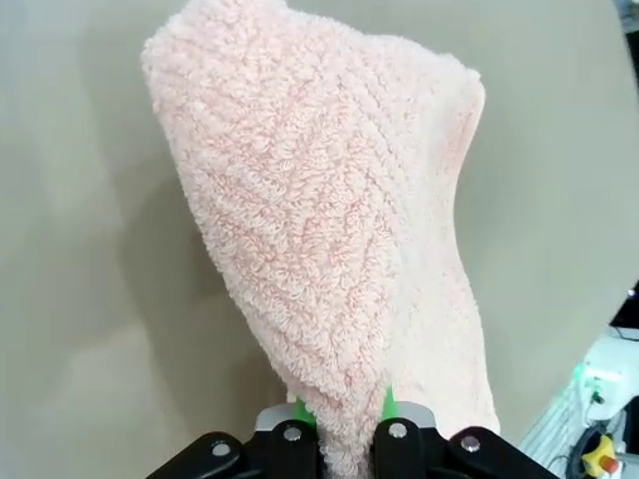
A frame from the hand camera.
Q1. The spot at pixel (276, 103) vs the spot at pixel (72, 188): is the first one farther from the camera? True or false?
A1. False.

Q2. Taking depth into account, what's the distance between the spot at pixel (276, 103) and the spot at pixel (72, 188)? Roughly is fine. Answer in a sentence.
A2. The spot at pixel (276, 103) and the spot at pixel (72, 188) sit about 117 mm from each other.

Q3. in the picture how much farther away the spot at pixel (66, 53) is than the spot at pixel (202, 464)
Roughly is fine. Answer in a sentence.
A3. Subtracting the depth of the spot at pixel (202, 464) from that of the spot at pixel (66, 53) gives 79 mm.

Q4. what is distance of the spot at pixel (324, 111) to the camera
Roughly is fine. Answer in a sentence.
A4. The z-distance from the camera to the spot at pixel (324, 111) is 112 mm.

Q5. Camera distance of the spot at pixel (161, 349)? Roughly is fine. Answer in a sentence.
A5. Judging by eye, the spot at pixel (161, 349) is 200 mm from the camera.

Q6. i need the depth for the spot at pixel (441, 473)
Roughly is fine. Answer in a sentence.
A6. Relative to the camera, the spot at pixel (441, 473) sits at a depth of 95 mm.

